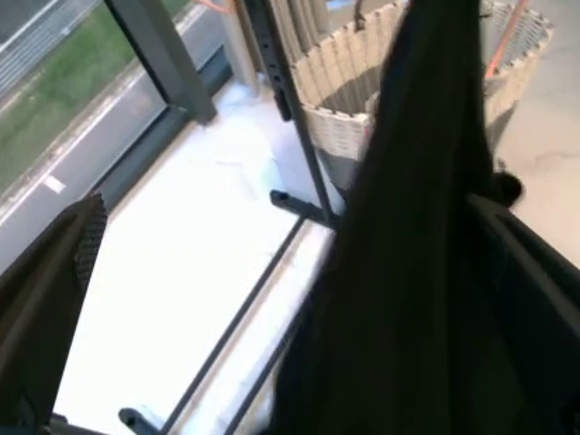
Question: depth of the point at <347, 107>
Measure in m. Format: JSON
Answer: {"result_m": 1.3}

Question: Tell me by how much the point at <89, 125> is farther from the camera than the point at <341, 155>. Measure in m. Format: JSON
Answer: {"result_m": 0.4}

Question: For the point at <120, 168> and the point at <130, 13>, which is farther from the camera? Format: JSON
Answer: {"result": "point at <120, 168>"}

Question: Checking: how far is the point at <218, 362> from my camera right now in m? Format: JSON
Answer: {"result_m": 1.2}

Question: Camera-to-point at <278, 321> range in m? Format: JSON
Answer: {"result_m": 1.2}

